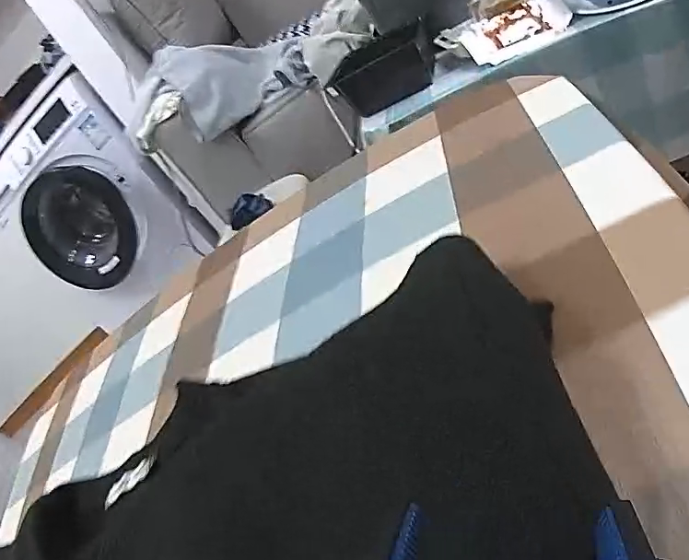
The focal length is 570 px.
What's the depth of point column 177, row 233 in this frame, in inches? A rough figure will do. 79 inches
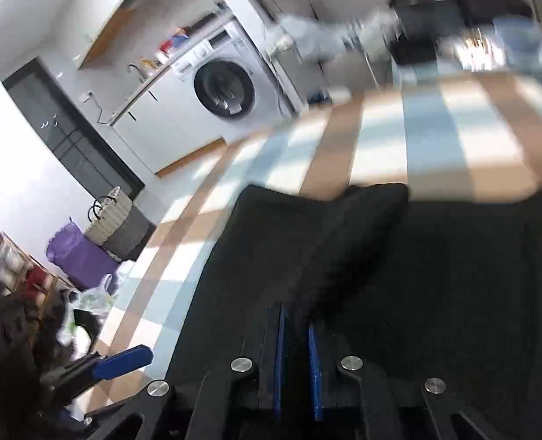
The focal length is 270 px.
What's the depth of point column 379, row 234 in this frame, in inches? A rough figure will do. 8 inches
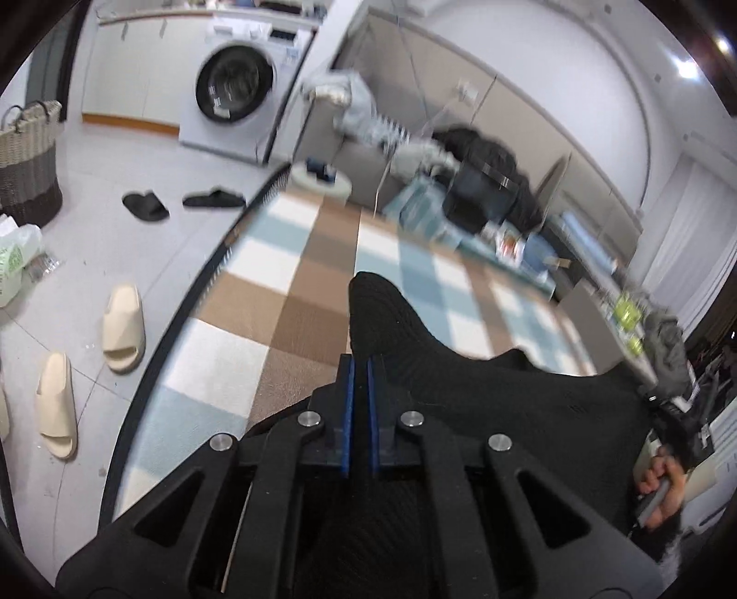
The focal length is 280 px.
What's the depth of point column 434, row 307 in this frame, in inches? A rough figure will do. 14 inches
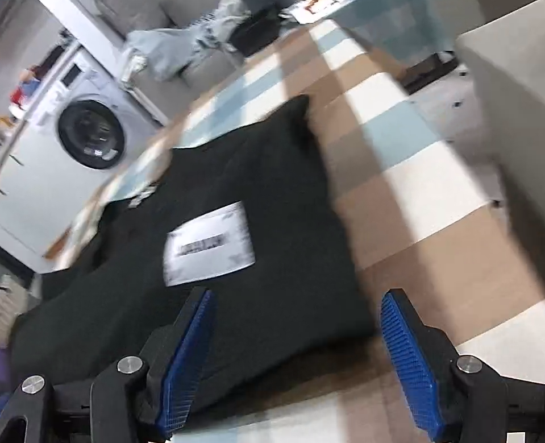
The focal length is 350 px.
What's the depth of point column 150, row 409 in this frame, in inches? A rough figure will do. 3 inches
